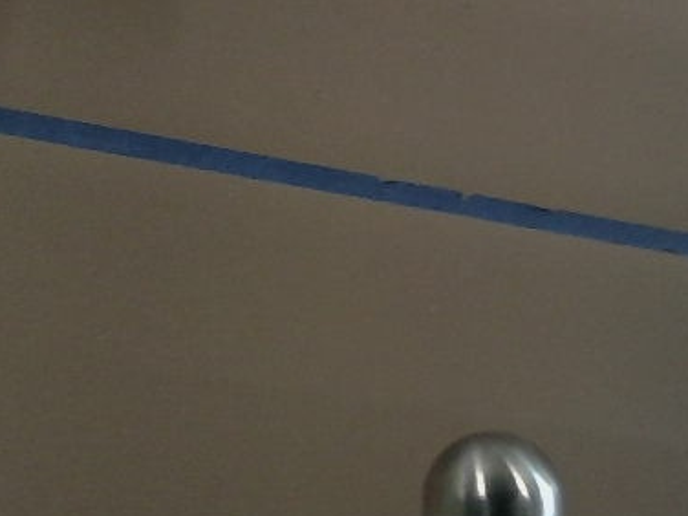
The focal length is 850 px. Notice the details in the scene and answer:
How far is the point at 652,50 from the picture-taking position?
1.009 ft

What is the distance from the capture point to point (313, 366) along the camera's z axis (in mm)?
298

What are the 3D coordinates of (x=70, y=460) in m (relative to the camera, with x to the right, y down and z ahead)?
(-0.091, 0.068, 0.296)

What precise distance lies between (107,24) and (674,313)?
0.743ft

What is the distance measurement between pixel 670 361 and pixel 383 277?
109 mm

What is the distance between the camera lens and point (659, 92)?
306mm

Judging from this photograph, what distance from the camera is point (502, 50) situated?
0.31 meters

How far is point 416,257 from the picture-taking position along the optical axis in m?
0.30

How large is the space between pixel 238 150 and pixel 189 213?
0.091 ft

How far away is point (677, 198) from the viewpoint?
0.30 metres

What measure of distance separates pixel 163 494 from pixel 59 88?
144mm

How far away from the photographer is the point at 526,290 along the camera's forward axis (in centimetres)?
30.0

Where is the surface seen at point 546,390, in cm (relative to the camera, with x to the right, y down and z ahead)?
(7.2, 4.7, 29.7)

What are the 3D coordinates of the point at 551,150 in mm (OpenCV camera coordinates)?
(75, -39, 304)

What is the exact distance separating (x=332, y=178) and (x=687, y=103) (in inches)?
5.31

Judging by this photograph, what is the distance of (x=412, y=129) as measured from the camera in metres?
0.30

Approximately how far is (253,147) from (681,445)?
0.19m

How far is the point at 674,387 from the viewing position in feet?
0.98
